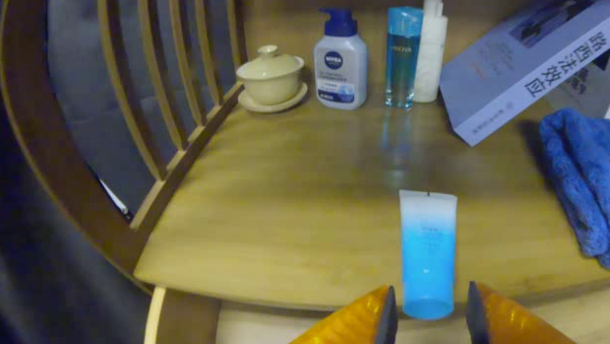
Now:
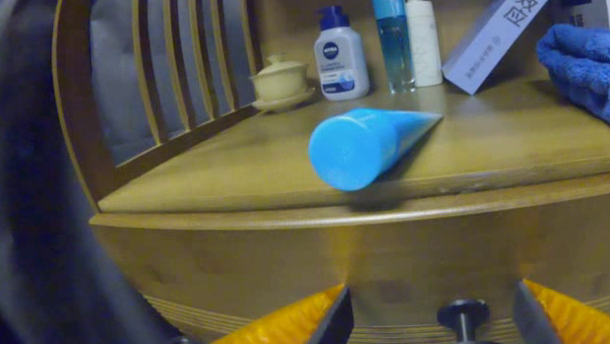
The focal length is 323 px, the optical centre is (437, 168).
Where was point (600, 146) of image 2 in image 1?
[568, 271]
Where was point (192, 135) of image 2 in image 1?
[186, 157]
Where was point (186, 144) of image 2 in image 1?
[183, 169]
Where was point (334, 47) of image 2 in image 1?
[337, 58]
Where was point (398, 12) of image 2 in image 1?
[413, 31]
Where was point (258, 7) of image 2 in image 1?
out of view
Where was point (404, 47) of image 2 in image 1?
[410, 67]
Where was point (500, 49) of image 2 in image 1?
[510, 113]
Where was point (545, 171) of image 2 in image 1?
[534, 294]
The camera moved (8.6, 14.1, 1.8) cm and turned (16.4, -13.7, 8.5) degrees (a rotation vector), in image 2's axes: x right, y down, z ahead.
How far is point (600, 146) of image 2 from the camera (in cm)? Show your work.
Match in image 1: (568, 271)
Lens distortion: too large to triangulate
Depth by eye ≈ 14.4 cm
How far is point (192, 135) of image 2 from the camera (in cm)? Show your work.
Match in image 1: (186, 157)
Lens distortion: too large to triangulate
Depth by eye ≈ 27.4 cm
